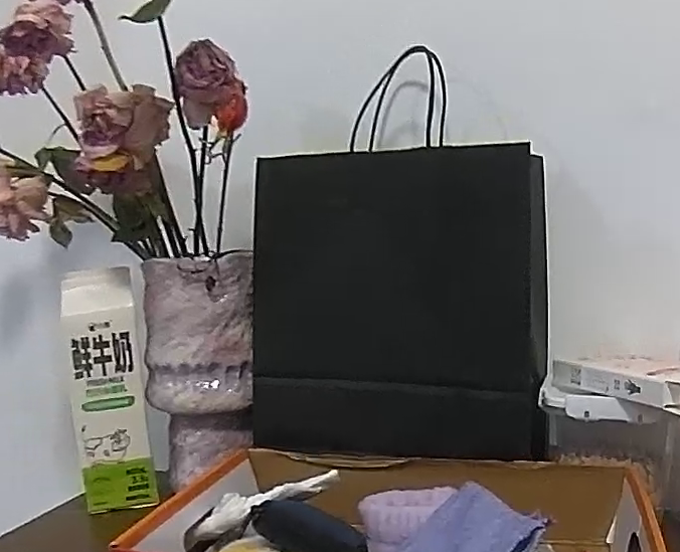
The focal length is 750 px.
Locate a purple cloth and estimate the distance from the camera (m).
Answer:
(474,538), 0.430 m

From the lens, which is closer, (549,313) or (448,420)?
(448,420)

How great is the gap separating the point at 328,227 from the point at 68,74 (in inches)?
17.70

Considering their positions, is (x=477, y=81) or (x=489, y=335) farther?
(x=477, y=81)

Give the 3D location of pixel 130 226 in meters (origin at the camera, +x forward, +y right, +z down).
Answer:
(0.697, -0.198, -0.053)

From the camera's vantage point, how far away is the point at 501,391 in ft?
1.891

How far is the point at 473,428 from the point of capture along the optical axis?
23.10 inches

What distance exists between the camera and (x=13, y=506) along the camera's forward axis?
945mm

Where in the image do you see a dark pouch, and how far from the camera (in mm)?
(308,533), 432 mm

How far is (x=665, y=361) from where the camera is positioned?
568 millimetres

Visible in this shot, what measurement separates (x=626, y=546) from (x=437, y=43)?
488 mm

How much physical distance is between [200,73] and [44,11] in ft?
0.477

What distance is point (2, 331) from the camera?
0.930m

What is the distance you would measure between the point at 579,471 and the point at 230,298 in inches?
13.29

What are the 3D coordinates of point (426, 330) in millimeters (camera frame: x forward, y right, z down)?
(603, 69, 44)

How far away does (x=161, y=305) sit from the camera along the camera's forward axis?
0.677 metres

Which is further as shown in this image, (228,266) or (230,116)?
(228,266)

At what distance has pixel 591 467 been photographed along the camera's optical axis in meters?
0.544

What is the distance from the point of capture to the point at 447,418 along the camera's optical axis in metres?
0.596
